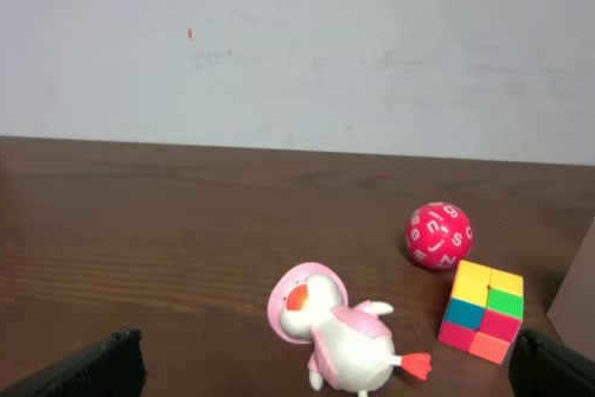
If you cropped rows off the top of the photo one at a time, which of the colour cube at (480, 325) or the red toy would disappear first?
the red toy

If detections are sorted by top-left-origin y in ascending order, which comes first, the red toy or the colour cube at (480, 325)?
the red toy

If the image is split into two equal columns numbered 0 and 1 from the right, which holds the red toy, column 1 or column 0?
column 0

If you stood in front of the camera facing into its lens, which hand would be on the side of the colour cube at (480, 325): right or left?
left

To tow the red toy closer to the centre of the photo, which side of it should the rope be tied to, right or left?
left

